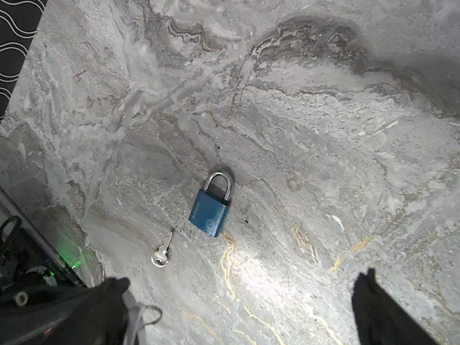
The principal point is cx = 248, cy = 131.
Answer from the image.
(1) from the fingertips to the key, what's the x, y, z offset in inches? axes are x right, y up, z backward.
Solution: (-3.4, -3.3, -9.3)
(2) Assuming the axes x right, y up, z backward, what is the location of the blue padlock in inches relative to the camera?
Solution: (-1.2, -3.3, -11.8)
